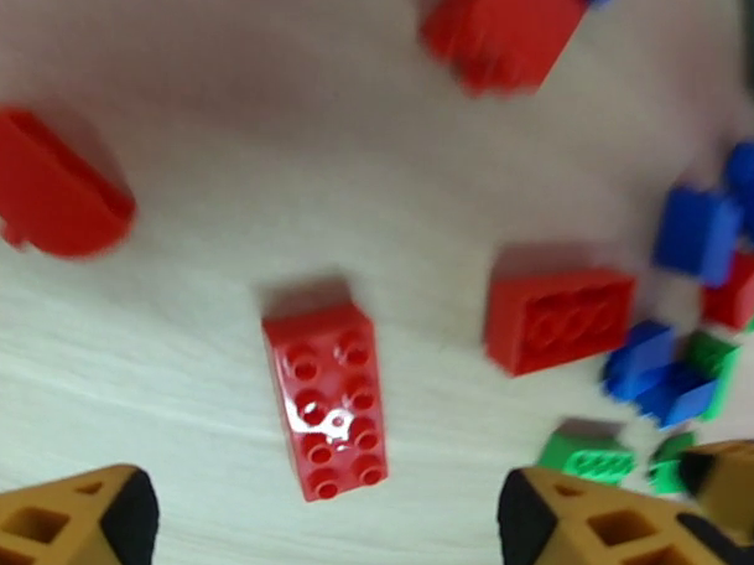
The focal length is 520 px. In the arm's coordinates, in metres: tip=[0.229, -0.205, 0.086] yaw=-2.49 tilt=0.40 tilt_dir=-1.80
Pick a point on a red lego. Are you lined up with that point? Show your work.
Red lego: at (325, 357)
Where the gripper would land: (251, 339)
Gap right in the image ≈ 0.018 m
Gap up in the image ≈ 0.000 m
Image right, in the arm's axes = (cos(yaw), sin(yaw)) = (cos(-2.49), sin(-2.49)) = (-0.795, -0.606)
Image up, in the arm's axes = (-sin(yaw), cos(yaw)) = (0.606, -0.795)
Move = gap right · image right + gap up · image up = 0.018 · (-0.795, -0.606) + 0.000 · (0.606, -0.795) = (-0.014, -0.011) m
New position = tip + move = (0.229, -0.205) + (-0.014, -0.011) = (0.215, -0.216) m
Length of the move = √((-0.014)² + (-0.011)²) = 0.018 m
Lined up (within 0.02 m)? 0.018 < 0.02, so yes
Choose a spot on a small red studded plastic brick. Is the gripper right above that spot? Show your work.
Small red studded plastic brick: at (503, 25)
Where the gripper would land: (251, 339)
Gap right in the image ≈ 0.065 m
Gap up in the image ≈ 0.097 m
Image right, in the arm's axes = (cos(yaw), sin(yaw)) = (cos(-2.49), sin(-2.49)) = (-0.795, -0.606)
Image up, in the arm's axes = (-sin(yaw), cos(yaw)) = (0.606, -0.795)
Move = gap right · image right + gap up · image up = 0.065 · (-0.795, -0.606) + 0.097 · (0.606, -0.795) = (0.007, -0.117) m
New position = tip + move = (0.229, -0.205) + (0.007, -0.117) = (0.236, -0.322) m
Length of the move = √(0.007² + (-0.117)²) = 0.117 m
Lined up (within 0.02 m)? 0.117 ≥ 0.02, so no
